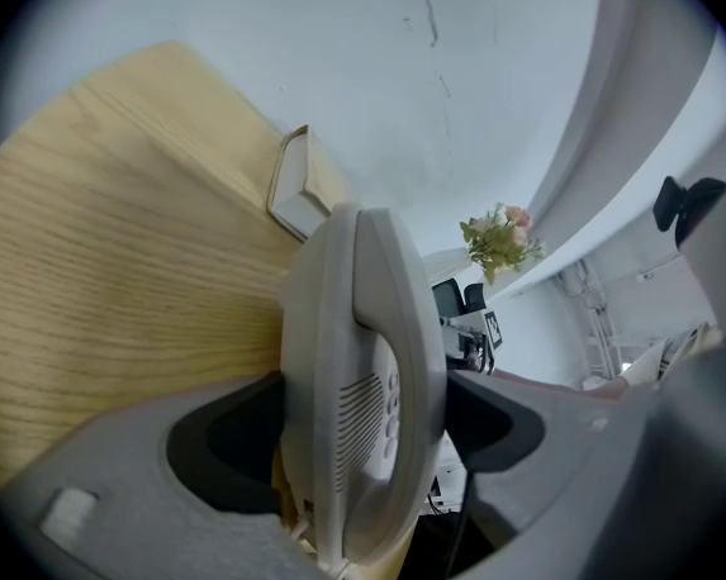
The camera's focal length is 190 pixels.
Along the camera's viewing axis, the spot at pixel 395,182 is thirty-six centimetres out.
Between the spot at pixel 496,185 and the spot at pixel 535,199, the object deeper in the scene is the spot at pixel 535,199.
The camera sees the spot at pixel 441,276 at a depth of forty centimetres.
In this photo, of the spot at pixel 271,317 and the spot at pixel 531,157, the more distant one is the spot at pixel 531,157.
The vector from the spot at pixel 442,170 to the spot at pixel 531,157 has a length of twenty-seven centimetres.
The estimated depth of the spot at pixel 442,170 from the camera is thirty-five centimetres.
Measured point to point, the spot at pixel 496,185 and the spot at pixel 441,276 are thirty-two centimetres apart.
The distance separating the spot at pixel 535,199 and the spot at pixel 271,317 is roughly eighty-seven centimetres.
